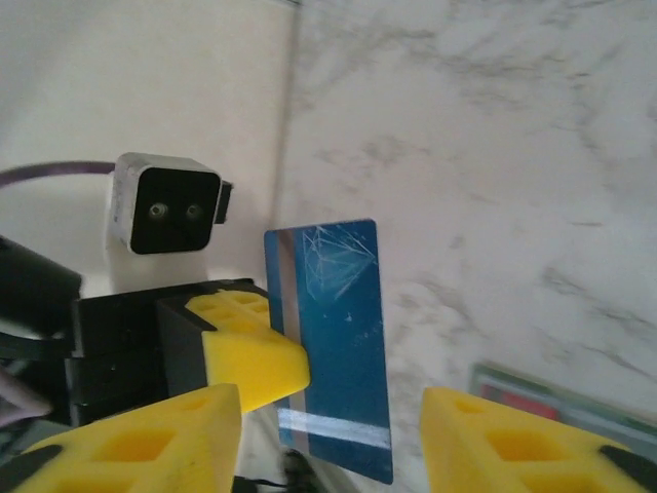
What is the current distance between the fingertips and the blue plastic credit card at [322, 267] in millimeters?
Approximately 55 mm

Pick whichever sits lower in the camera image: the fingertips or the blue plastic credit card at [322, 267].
The fingertips

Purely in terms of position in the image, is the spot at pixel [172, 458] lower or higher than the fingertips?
Lower

